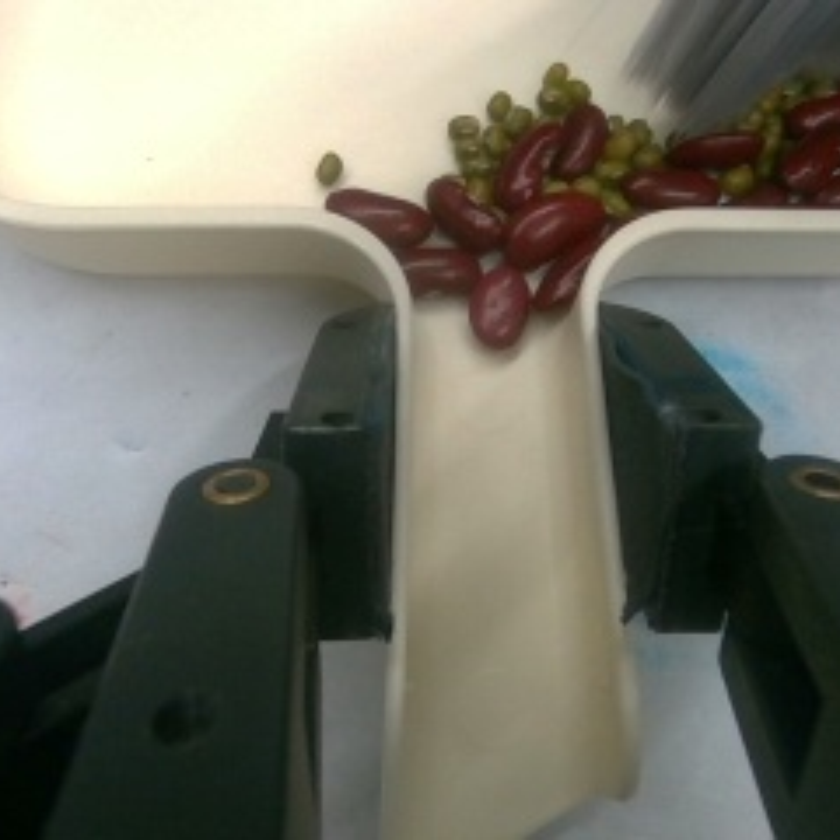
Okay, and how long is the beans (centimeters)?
Looks like 1.4 centimeters.
